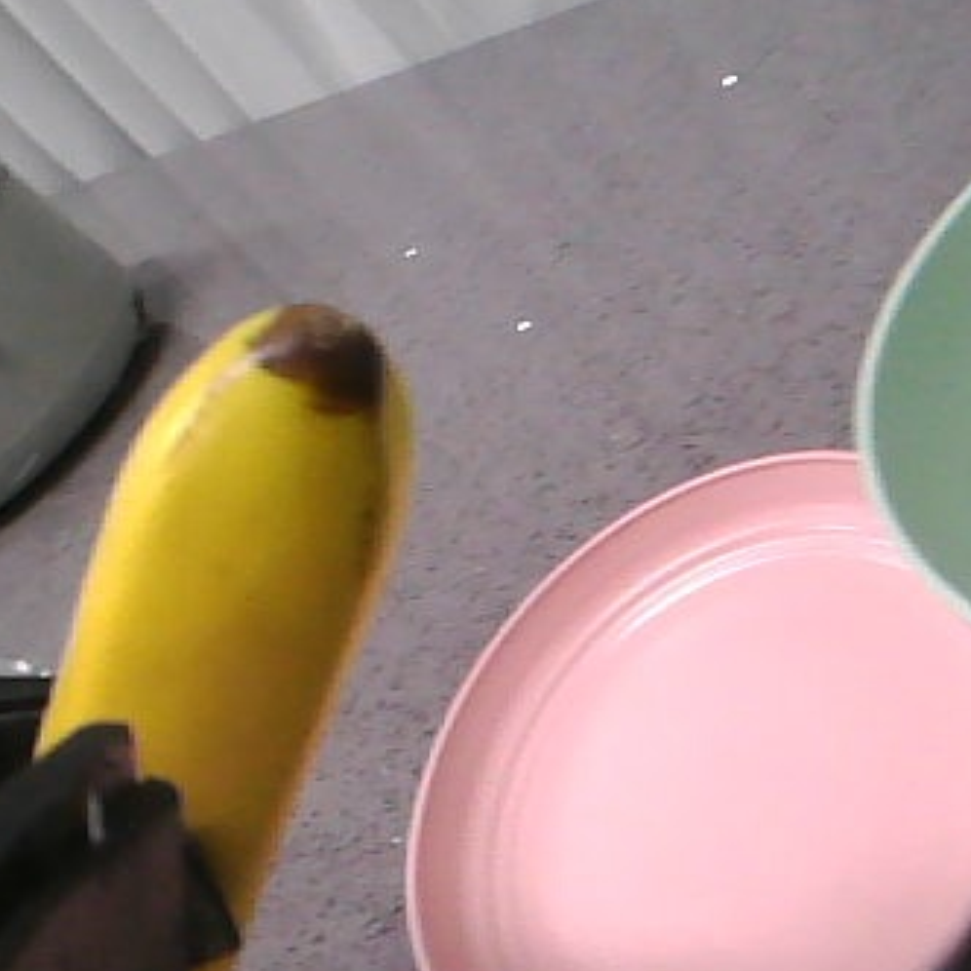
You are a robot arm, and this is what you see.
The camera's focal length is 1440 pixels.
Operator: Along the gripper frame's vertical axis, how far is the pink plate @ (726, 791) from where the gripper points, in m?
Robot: Shift 0.168 m down.
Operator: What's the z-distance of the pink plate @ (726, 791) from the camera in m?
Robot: It's roughly 0.403 m from the lens.
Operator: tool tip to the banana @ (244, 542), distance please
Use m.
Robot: approx 0.069 m
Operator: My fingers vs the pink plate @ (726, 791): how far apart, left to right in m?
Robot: Maybe 0.041 m to the right.
